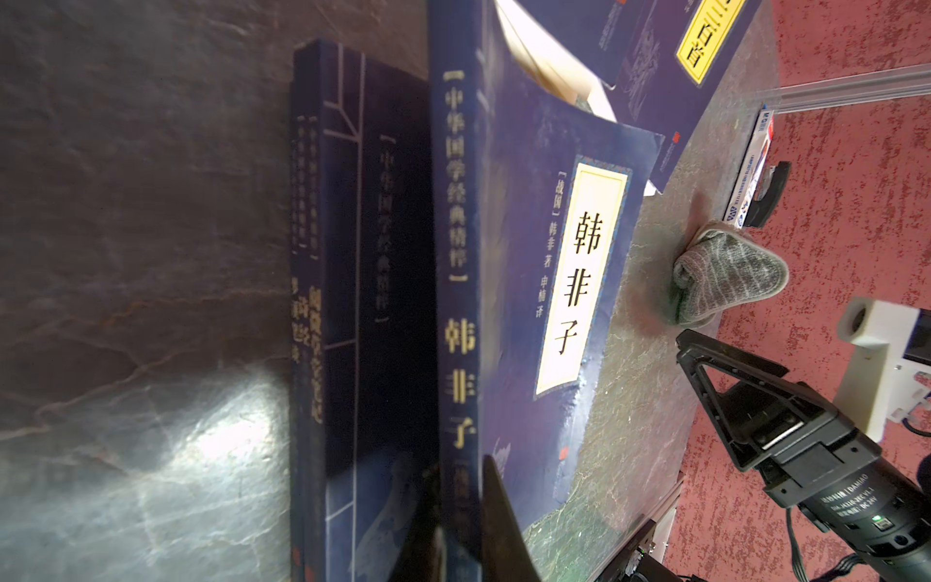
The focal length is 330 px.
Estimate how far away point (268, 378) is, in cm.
10.7
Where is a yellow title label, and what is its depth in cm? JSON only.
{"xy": [696, 39], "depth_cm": 23.9}
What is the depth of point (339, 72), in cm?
7.5
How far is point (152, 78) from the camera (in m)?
0.077
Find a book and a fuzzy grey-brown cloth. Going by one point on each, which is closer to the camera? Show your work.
Book: pixel (363, 283), depth ~ 8.8 cm
Fuzzy grey-brown cloth: pixel (725, 271), depth ~ 38.1 cm
Compare the depths: 8.8 < 38.1
Answer: book
